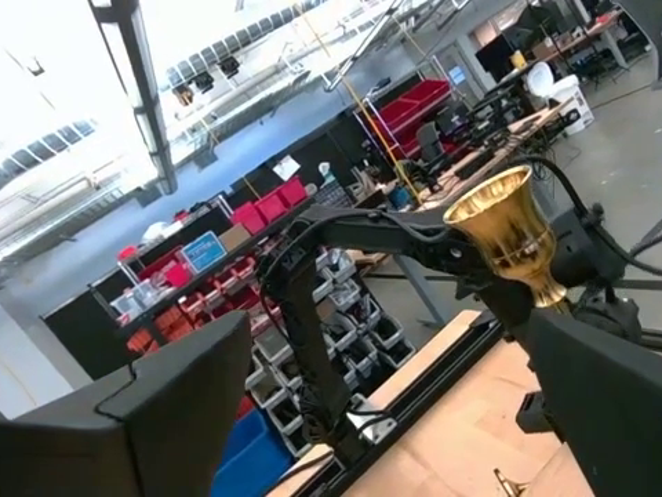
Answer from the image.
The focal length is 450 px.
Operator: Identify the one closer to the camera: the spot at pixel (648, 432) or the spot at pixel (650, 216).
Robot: The spot at pixel (648, 432) is nearer the lens.
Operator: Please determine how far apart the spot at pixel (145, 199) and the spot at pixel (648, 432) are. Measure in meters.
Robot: Around 5.20 m, point to point.
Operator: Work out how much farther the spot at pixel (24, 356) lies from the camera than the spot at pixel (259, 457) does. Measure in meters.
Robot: Around 2.31 m, I think.
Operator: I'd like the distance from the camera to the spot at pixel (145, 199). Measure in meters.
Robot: The depth is 4.82 m.
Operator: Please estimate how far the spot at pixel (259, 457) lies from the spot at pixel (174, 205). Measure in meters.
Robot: Around 3.38 m.
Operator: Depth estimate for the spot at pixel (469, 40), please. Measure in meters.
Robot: I'd say 5.24 m.
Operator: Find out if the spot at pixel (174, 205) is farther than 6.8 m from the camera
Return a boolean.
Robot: False
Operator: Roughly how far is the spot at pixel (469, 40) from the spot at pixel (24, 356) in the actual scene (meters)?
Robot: Best guess: 5.89 m.
